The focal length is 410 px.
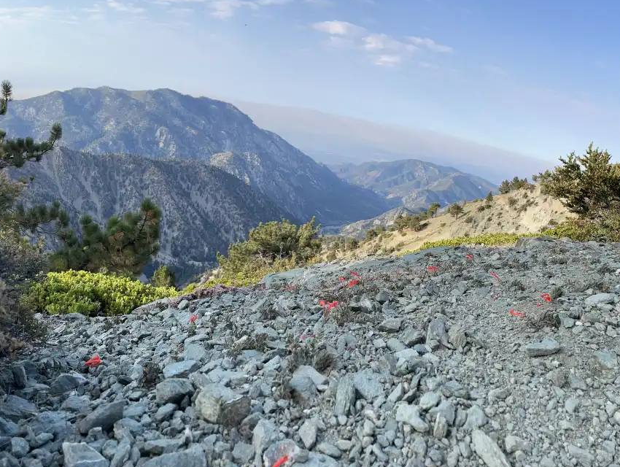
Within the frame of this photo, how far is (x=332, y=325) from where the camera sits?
7251mm

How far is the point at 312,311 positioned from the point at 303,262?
2552 centimetres

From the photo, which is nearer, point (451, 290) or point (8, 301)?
point (8, 301)

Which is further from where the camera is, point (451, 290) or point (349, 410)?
point (451, 290)

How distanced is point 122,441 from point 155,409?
2.67 feet

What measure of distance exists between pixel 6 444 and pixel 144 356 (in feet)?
9.42

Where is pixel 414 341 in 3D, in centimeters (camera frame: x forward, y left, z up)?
(636, -165, -170)

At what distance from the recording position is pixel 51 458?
13.2ft

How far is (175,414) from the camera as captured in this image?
4.89 m

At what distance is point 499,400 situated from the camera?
4.81 meters

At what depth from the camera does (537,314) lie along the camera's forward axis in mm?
6568

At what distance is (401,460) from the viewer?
4.11 m

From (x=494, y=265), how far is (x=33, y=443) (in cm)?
956

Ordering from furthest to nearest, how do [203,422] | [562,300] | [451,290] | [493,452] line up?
[451,290]
[562,300]
[203,422]
[493,452]

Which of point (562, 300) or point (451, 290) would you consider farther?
point (451, 290)

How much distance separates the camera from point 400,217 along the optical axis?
67.9 m

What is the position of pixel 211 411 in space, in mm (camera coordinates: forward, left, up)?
(4816, 1139, -2087)

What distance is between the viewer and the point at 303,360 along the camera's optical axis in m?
6.04

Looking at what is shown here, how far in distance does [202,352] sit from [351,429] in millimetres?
3092

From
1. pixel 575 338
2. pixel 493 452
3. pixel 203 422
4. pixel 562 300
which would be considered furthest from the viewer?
pixel 562 300

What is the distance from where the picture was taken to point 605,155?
66.8 feet

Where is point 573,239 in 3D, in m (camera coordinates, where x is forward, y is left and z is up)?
(16.04, -10.54, -0.26)

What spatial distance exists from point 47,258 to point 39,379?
7.21 feet
